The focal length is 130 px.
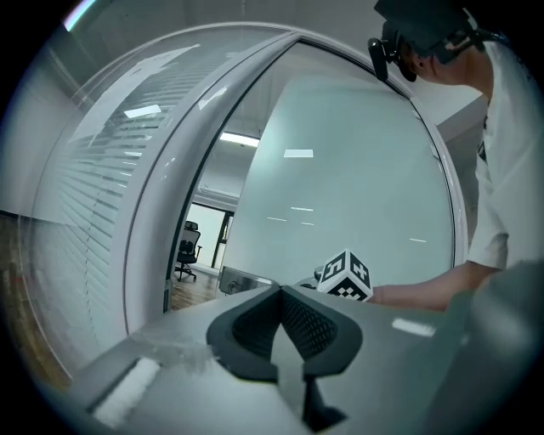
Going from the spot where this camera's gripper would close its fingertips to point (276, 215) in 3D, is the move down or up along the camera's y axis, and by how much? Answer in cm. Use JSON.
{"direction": "up", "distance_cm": 6.5}

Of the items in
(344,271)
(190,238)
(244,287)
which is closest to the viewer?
(344,271)

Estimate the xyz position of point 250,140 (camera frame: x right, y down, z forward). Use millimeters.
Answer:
(-425, -1392, 2028)

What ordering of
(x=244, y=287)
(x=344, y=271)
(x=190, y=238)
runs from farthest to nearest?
(x=190, y=238)
(x=244, y=287)
(x=344, y=271)

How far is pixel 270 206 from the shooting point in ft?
1.24

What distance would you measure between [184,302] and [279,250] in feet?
6.12

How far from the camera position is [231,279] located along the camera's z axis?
0.32 m

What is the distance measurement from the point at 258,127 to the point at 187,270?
3.16 meters

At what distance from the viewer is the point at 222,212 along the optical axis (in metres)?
3.20

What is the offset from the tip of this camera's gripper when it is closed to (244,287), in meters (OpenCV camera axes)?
(-0.087, 0.125, 0.198)

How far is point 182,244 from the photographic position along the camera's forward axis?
7.354 ft

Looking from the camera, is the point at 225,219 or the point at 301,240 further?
the point at 225,219

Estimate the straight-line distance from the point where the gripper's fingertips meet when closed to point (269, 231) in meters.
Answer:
0.25

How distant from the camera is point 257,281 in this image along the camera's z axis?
311mm

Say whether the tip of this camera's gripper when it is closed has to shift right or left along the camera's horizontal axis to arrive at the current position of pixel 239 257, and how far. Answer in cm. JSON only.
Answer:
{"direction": "left", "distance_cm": 10.7}

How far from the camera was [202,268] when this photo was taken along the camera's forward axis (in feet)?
8.86

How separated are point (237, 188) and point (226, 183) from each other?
0.32m

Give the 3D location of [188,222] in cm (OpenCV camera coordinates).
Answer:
(-183.2, 5.6, 242.9)

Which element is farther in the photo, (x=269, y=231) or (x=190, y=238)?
(x=190, y=238)

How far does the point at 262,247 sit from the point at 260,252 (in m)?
0.01

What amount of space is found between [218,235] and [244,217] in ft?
10.04

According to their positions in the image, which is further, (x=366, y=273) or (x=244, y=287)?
(x=244, y=287)

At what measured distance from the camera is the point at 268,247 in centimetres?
35.0

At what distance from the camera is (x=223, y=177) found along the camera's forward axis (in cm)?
307.5

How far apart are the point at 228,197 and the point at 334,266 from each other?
2.87 meters

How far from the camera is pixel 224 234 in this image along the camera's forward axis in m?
3.13

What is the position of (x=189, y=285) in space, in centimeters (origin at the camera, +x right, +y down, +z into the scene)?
(-145.9, 113.7, 181.3)
